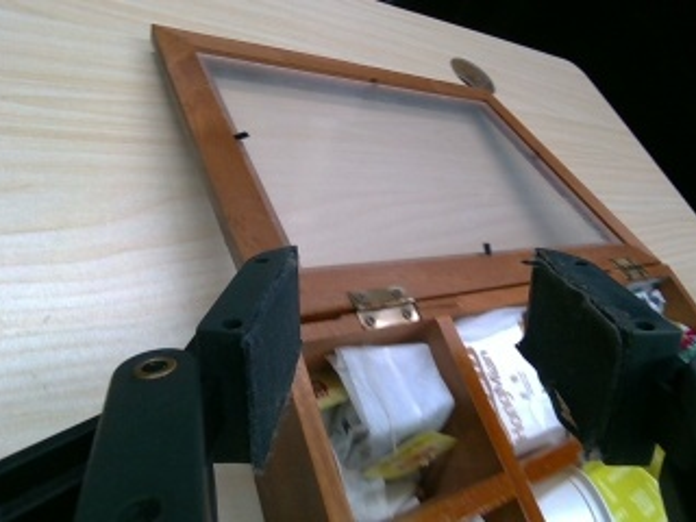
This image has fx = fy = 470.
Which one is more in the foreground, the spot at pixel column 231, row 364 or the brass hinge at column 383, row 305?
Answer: the spot at pixel column 231, row 364
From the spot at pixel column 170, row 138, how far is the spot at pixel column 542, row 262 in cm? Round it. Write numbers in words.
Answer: twenty centimetres
